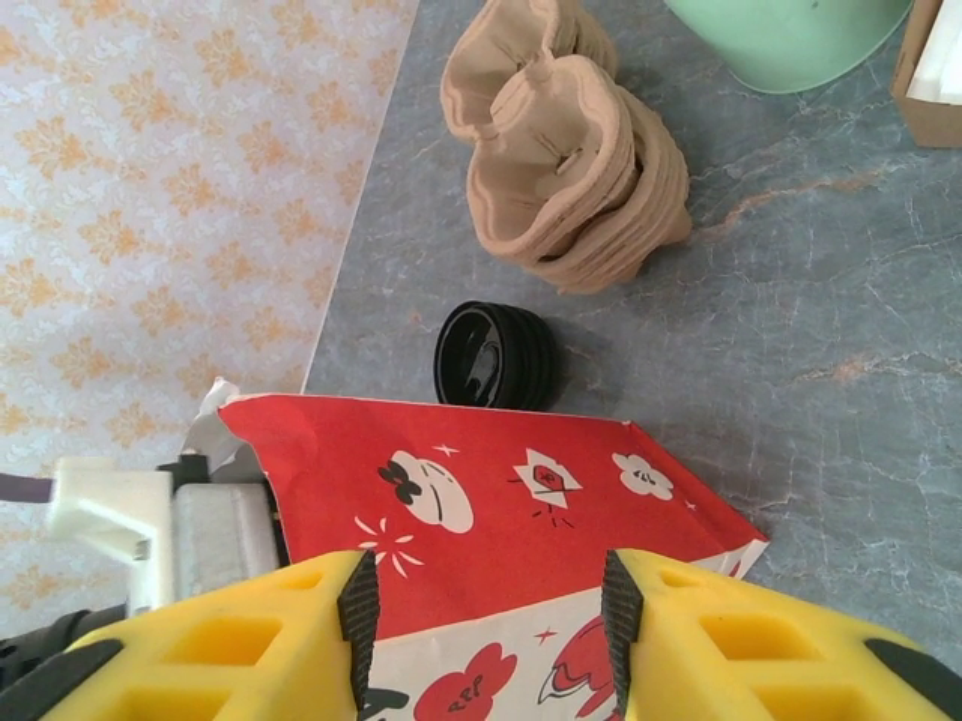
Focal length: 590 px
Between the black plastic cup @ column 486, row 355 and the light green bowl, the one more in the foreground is the light green bowl.
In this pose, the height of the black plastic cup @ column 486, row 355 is 6 centimetres.
